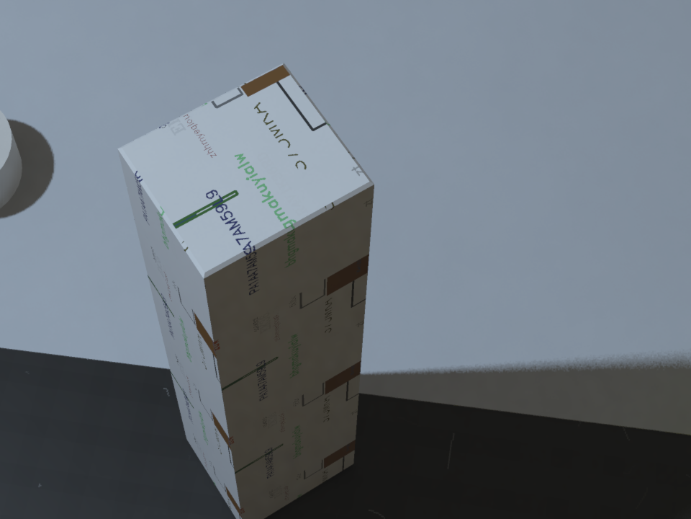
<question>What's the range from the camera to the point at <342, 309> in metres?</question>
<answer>0.367 meters.</answer>
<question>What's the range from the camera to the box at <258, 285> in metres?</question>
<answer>0.324 meters.</answer>
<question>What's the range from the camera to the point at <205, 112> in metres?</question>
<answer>0.324 meters.</answer>
